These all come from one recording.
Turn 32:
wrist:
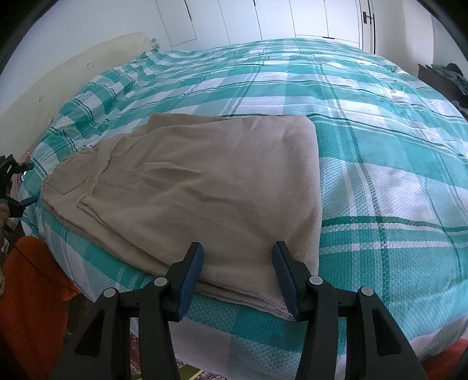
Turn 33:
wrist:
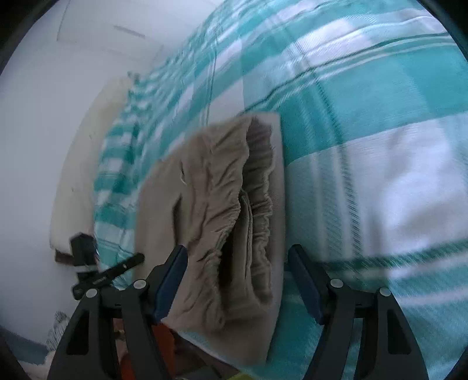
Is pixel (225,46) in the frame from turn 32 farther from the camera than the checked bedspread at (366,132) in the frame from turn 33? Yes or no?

Yes.

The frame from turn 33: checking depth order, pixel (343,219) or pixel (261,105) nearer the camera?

pixel (343,219)

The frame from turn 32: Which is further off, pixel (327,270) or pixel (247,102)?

pixel (247,102)

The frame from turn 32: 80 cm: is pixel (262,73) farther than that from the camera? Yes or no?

No.

